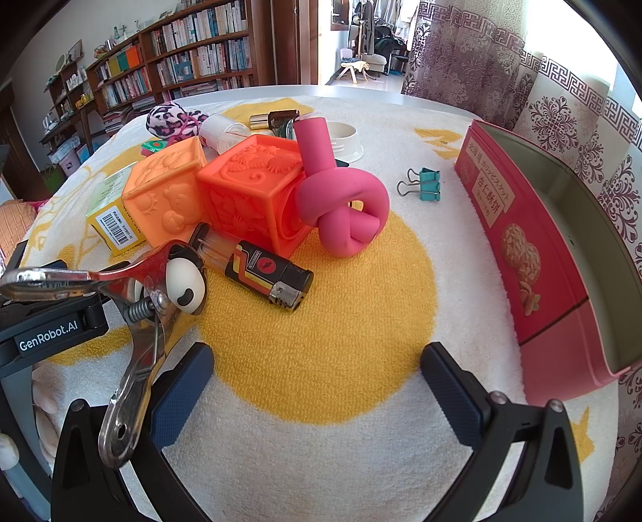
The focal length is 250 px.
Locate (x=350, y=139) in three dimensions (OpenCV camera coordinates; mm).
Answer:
(31, -122, 198)

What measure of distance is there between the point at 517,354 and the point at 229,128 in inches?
11.26

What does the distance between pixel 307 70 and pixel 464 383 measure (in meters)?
1.77

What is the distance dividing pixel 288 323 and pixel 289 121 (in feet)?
0.73

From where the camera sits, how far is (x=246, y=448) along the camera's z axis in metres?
0.09

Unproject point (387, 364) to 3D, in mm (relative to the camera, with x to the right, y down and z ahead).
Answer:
(34, 43, 109)

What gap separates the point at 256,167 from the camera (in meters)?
0.12

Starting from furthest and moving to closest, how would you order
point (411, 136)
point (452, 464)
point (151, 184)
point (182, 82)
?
point (182, 82)
point (411, 136)
point (151, 184)
point (452, 464)

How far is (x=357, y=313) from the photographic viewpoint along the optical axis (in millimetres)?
124

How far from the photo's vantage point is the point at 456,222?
165 millimetres

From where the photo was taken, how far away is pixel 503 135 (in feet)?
0.55

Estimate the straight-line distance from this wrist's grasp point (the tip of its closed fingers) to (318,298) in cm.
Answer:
2.4

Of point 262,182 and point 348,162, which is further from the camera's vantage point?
point 348,162

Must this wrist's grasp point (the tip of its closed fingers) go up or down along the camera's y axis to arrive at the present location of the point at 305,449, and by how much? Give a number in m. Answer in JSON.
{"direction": "down", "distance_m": 0.039}

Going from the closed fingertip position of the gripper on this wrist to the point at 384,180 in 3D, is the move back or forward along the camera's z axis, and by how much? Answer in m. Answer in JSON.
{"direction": "forward", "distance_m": 0.062}

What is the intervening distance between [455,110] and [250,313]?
542mm

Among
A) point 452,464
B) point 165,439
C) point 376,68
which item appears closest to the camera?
point 165,439

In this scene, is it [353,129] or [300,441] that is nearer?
[300,441]

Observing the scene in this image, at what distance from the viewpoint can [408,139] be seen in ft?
0.79

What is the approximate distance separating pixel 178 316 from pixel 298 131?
0.324ft

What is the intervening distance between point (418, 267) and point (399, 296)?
0.083 feet

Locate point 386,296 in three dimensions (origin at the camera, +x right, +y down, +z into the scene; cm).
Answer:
(3.8, 1.2, 13.0)

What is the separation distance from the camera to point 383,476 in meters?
0.08

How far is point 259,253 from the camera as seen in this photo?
5.03 inches

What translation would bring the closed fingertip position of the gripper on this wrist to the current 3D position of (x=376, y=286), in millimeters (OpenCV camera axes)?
(33, -30, 4)

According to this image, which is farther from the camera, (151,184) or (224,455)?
(151,184)

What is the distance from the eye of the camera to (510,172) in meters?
0.12
